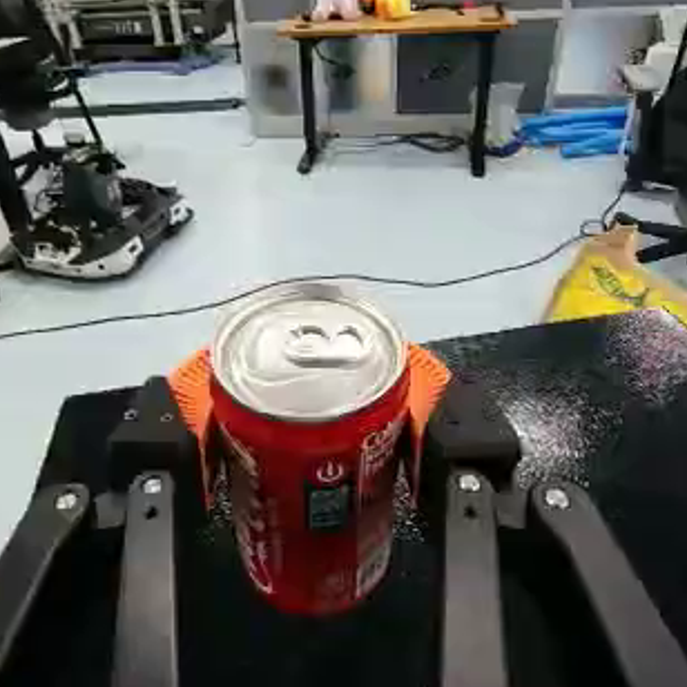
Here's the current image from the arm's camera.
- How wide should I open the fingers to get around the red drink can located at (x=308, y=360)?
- 4.7 cm.
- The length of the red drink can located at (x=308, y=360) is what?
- 11.5 cm.
